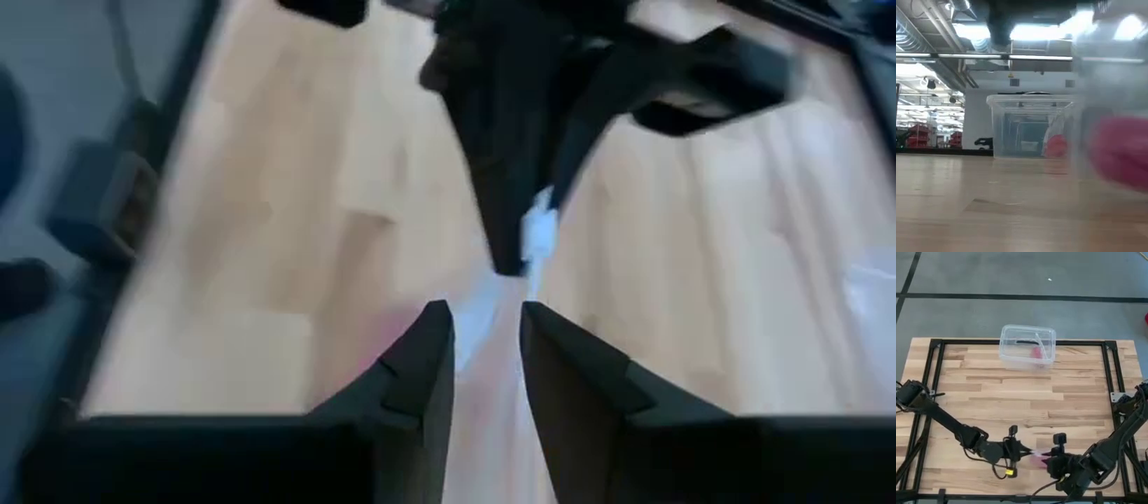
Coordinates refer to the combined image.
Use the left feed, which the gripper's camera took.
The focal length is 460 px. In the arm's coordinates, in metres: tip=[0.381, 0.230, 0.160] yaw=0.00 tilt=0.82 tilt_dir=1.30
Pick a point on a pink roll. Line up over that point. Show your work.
Pink roll: pixel (482, 333)
Spot straight below the gripper: (380, 403)
Gap right in the picture ≈ 0.063 m
Gap up in the picture ≈ 0.045 m
Picture right, in the arm's axes = (cos(yaw), sin(yaw)) = (cos(0.00), sin(0.00)) = (1.000, 0.000)
Picture up, in the arm's axes = (-sin(yaw), cos(yaw)) = (0.000, 1.000)
Move = gap right × picture right + gap up × picture up = 0.063 × (1.000, 0.000) + 0.045 × (0.000, 1.000) = (0.063, 0.045) m
Goal = tip + move = (0.381, 0.230) + (0.063, 0.045) = (0.444, 0.275) m
Length of the move = √(0.063² + 0.045²) = 0.077 m
Lined up already (within 0.02 m)? 0.077 ≥ 0.02, so no
